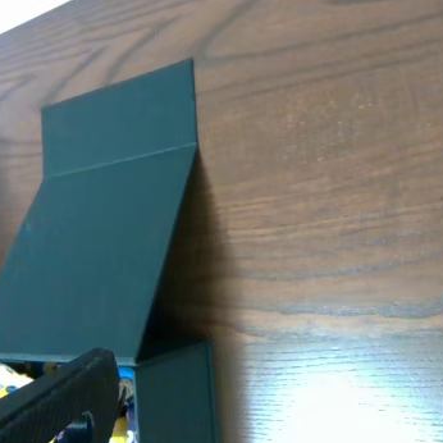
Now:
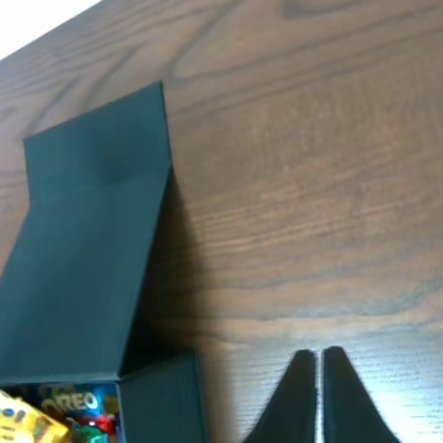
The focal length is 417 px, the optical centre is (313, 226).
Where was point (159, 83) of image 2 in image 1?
[190, 61]
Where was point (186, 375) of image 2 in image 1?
[199, 364]
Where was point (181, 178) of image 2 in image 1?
[207, 161]
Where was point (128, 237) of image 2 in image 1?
[149, 218]
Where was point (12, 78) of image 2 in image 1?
[32, 44]
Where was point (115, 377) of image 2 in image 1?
[132, 362]
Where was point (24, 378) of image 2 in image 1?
[34, 355]
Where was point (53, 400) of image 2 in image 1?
hidden
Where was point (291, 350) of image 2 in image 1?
[311, 346]
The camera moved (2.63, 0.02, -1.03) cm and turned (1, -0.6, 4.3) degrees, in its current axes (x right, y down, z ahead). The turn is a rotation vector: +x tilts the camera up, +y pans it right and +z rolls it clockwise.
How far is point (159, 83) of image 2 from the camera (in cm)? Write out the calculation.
Match in image 1: (190, 61)
Lens distortion: small
Corrected for the turn = (190, 61) rotated by (-1, 0.6, -4.3) degrees = (184, 79)
Parallax in x = 184 - 159 = 25 px
Pixels from centre = 184 - 313 = -129 px
Depth = (focal length * move right - pixels from centre * move ahead) / parallax = (417 * 2.63 - (-129) * (-1.03)) / 25 = (1096.71 - 132.87) / 25 = 963.84 / 25 = 38.6 cm
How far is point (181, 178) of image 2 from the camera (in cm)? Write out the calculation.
Match in image 1: (207, 161)
Lens distortion: small
Corrected for the turn = (207, 161) rotated by (-1, 0.6, -4.3) degrees = (208, 177)
Parallax in x = 208 - 181 = 27 px
Pixels from centre = 208 - 313 = -105 px
Depth = (focal length * move right - pixels from centre * move ahead) / parallax = (417 * 2.63 - (-105) * (-1.03)) / 27 = (1096.71 - 108.15) / 27 = 988.56 / 27 = 36.6 cm
